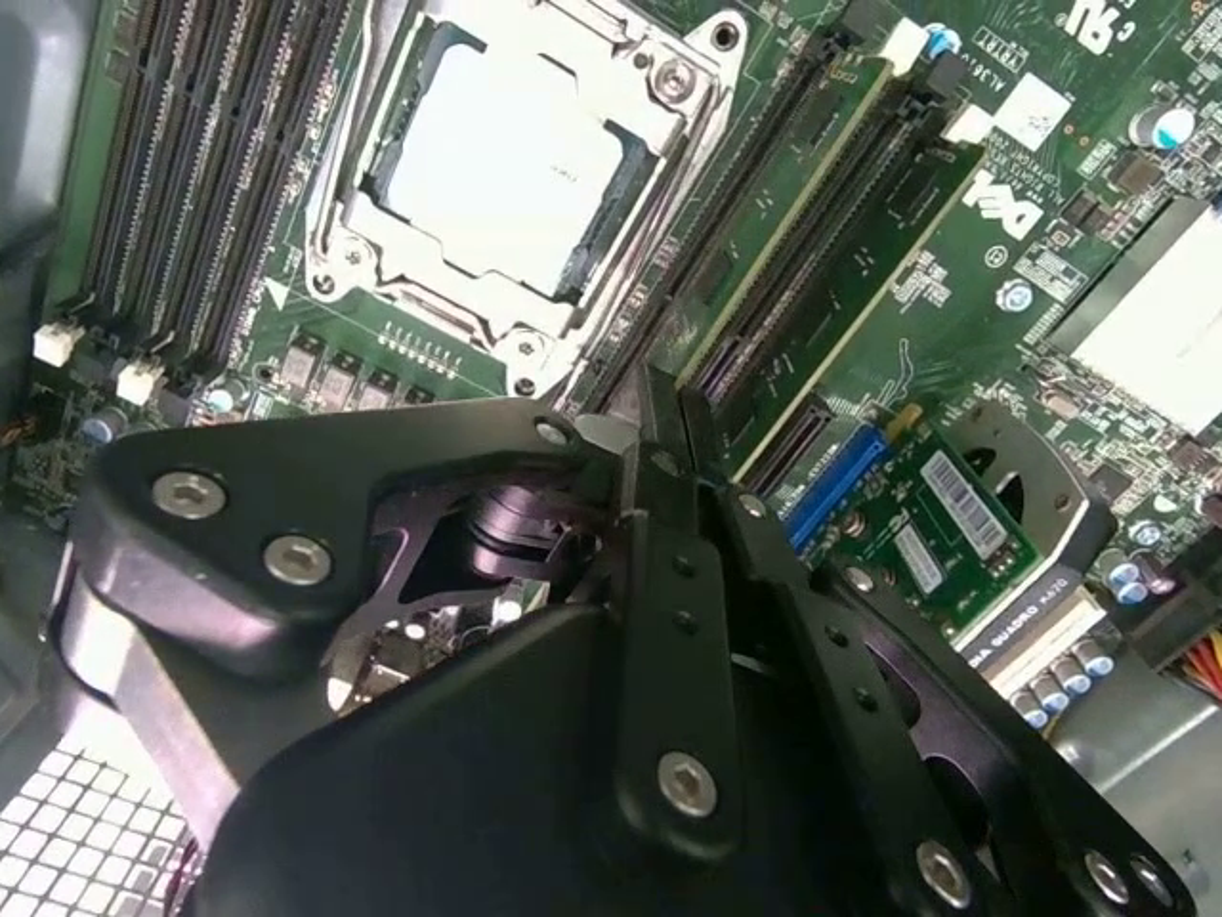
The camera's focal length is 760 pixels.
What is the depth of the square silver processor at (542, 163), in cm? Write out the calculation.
Real size: about 6.8 cm
Edge pixels: (391, 90), (670, 225)
Size in the image = sqrt((670 - 391)^2 + (225 - 90)^2) = 310 px
Distance from the camera = focal length * real size / size in the image = 760 * 6.8 / 310 = 16.7 cm
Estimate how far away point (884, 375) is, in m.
0.20
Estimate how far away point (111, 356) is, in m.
0.18
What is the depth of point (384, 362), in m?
0.20
